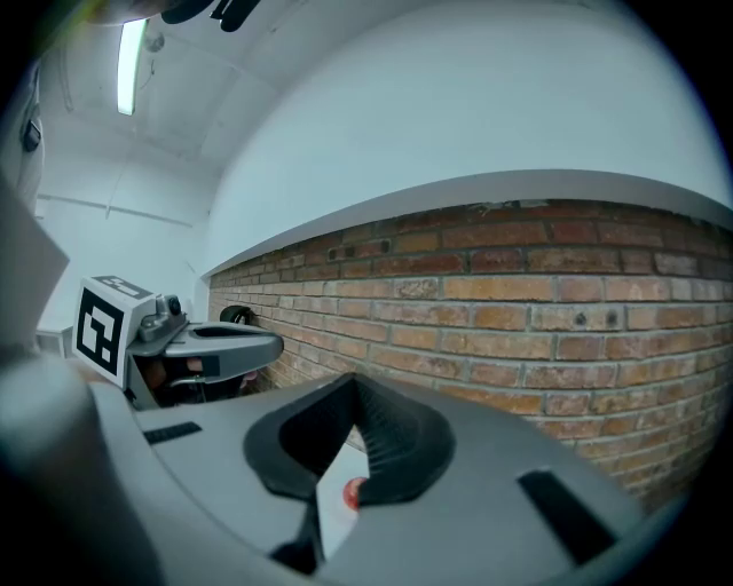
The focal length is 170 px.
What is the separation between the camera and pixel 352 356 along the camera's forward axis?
0.47 m

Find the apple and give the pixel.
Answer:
(353, 492)

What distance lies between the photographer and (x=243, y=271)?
100.2 cm

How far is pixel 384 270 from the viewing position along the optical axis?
44.1 centimetres

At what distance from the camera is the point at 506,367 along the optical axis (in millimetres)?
268

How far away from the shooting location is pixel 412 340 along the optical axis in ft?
1.27

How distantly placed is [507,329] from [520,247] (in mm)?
164

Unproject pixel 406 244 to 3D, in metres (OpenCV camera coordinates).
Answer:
(0.103, -0.118, 0.413)

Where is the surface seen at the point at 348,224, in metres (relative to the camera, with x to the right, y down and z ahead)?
(-0.041, -0.178, 0.442)

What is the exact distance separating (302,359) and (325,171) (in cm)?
60.9

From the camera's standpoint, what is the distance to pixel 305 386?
0.300 ft

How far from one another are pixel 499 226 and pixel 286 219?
55.0 cm

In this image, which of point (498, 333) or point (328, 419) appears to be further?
point (498, 333)

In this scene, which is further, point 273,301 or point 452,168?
point 273,301

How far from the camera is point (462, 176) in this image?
22.0 centimetres

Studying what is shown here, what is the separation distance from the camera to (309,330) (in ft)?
1.91

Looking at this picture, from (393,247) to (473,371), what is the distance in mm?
340

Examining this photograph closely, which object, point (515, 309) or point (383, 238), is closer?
point (515, 309)
